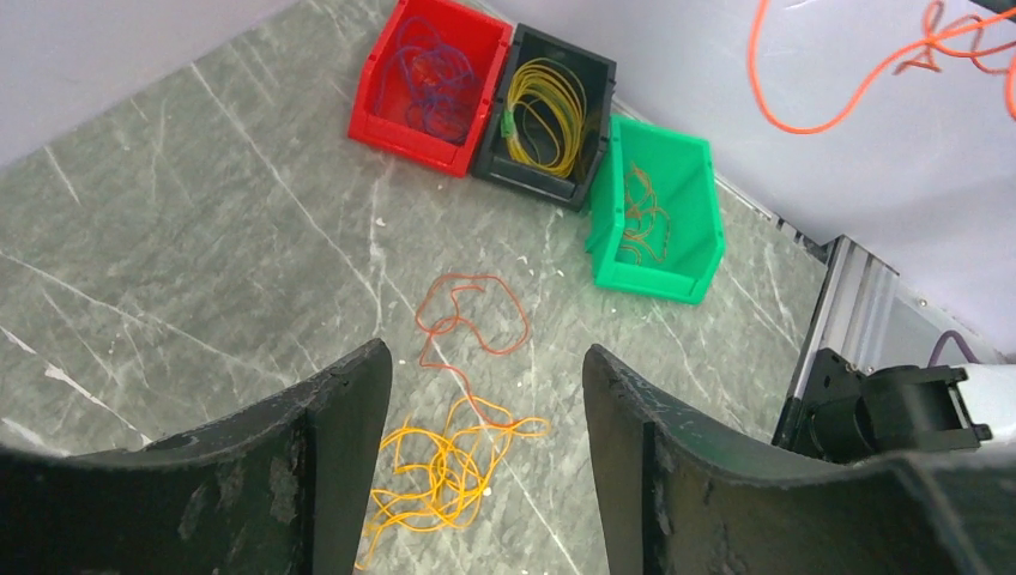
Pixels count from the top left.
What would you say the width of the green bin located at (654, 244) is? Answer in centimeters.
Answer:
That'd be about 13.4 cm.
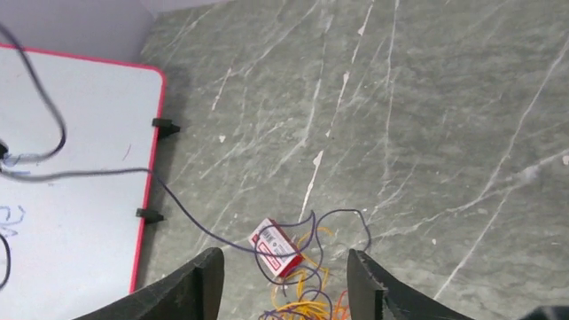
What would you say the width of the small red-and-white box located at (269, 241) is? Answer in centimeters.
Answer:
That'd be about 4.2 cm.
